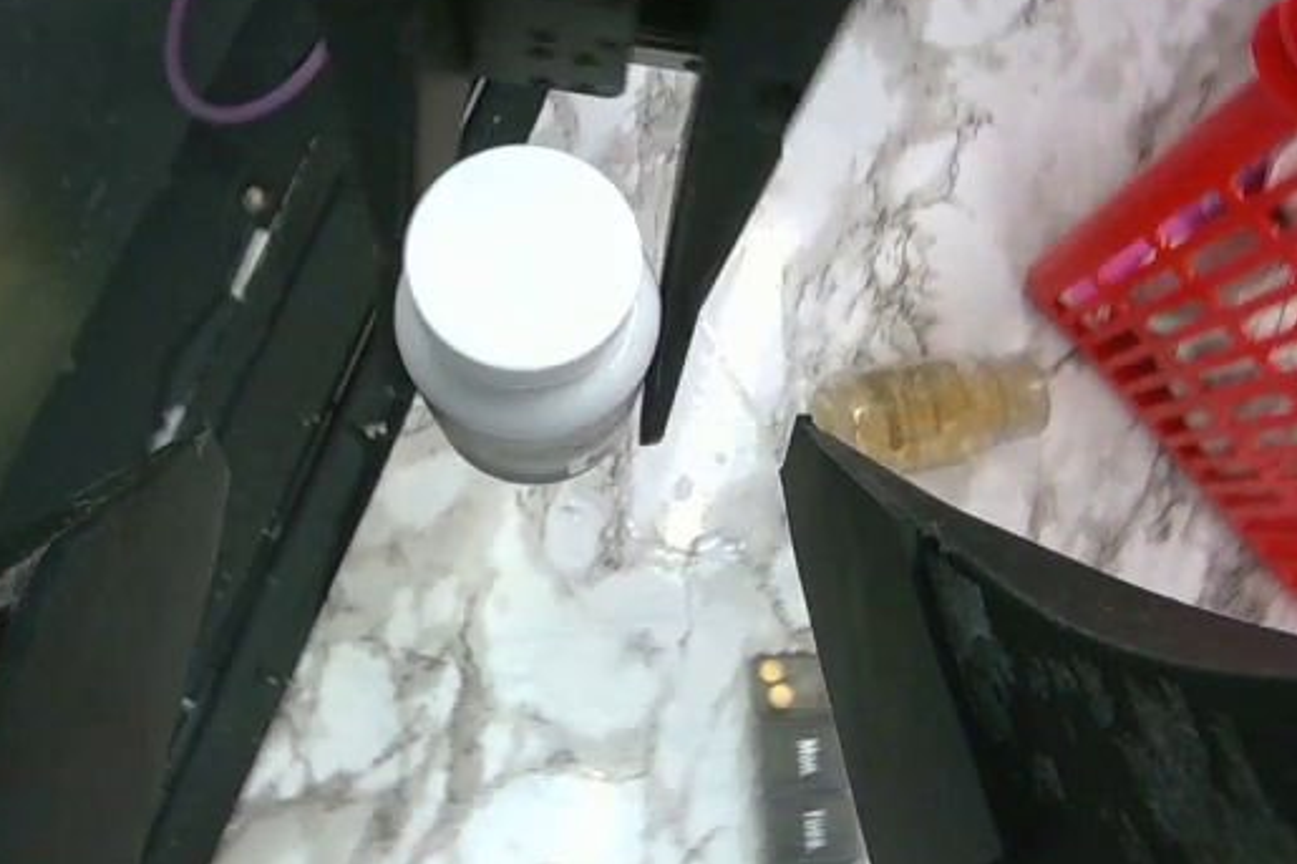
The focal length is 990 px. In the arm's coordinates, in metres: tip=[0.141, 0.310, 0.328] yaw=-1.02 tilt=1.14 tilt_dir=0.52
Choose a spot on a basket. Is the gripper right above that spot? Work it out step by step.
Basket: at (1192, 288)
Spot straight below the gripper: (483, 553)
Offset right in the picture ≈ 0.271 m
Offset up in the picture ≈ 0.089 m
Picture right, in the arm's axes = (cos(yaw), sin(yaw)) = (cos(-1.02), sin(-1.02)) = (0.523, -0.852)
Picture up, in the arm's axes = (-sin(yaw), cos(yaw)) = (0.852, 0.523)
Move = offset right · picture right + offset up · picture up = 0.271 · (0.523, -0.852) + 0.089 · (0.852, 0.523) = (0.218, -0.184) m
Target = tip + move = (0.141, 0.310) + (0.218, -0.184) = (0.359, 0.126) m
Length of the move = √(0.218² + (-0.184)²) = 0.285 m
Lined up (within 0.02 m)? 0.285 ≥ 0.02, so no
